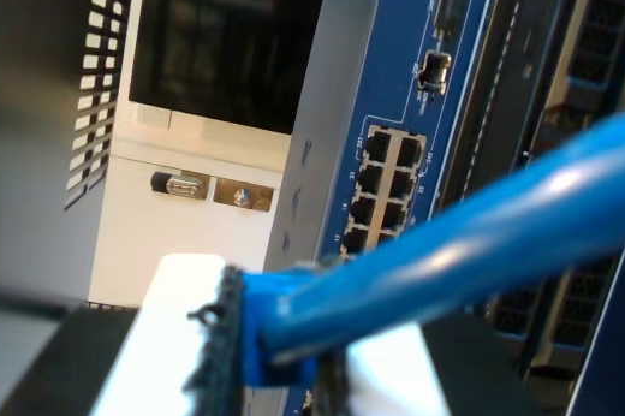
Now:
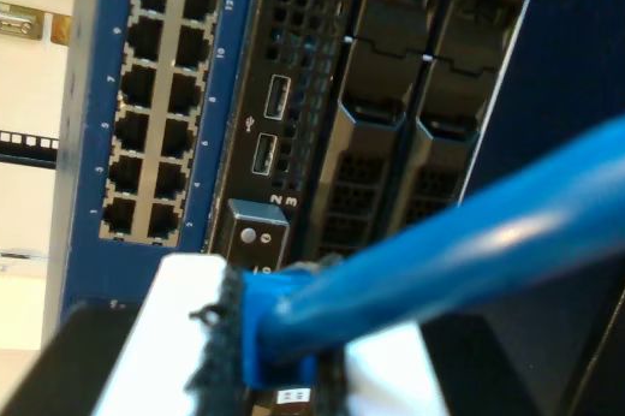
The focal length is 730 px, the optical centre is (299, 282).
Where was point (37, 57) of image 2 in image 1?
[200, 213]
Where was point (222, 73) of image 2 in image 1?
hidden
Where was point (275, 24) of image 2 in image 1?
hidden
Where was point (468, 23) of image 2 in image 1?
[540, 379]
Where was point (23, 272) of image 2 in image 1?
hidden
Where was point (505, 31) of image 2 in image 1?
[569, 384]
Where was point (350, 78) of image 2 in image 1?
hidden
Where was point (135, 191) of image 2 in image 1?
out of view
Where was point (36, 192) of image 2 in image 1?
hidden
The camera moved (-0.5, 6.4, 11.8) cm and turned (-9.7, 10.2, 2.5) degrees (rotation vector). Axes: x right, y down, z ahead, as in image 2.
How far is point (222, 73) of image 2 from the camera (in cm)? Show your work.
Same point in image 1: hidden, so can't triangulate
Estimated depth ≈ 22.9 cm
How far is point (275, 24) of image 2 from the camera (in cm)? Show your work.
Same point in image 1: hidden, so can't triangulate
Estimated depth ≈ 22.0 cm
